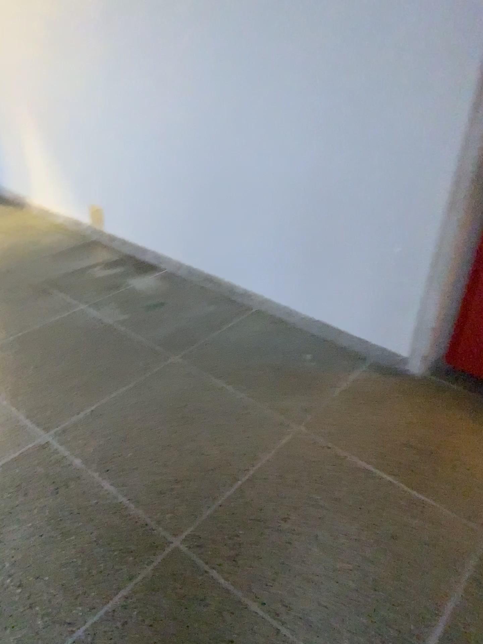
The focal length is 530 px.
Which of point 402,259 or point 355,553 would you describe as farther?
point 402,259

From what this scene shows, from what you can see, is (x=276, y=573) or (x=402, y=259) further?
(x=402, y=259)

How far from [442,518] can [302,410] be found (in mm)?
662

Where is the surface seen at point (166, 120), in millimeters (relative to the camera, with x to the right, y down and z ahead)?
(-393, -1024, 2812)

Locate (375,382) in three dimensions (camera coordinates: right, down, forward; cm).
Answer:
(60, 30, 237)

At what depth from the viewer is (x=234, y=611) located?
57.4 inches

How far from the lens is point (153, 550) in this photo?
161 centimetres

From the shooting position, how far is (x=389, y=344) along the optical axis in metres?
2.44

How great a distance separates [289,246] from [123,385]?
103cm

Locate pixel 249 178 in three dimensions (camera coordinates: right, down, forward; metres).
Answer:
(0.04, -0.67, 2.61)

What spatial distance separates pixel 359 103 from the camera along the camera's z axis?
6.93 ft

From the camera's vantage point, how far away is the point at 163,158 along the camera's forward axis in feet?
9.61

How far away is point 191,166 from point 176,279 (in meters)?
0.67

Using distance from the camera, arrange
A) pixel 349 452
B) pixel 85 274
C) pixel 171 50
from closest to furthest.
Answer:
pixel 349 452, pixel 171 50, pixel 85 274

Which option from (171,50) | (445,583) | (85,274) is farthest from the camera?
(85,274)

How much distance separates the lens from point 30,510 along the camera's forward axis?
1.71 m

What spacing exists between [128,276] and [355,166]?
151cm

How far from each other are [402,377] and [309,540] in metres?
1.00

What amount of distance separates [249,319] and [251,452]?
0.94 m

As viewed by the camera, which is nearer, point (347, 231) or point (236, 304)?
point (347, 231)

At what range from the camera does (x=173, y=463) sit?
1911 millimetres

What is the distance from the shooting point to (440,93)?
191cm

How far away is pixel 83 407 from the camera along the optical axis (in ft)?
7.01
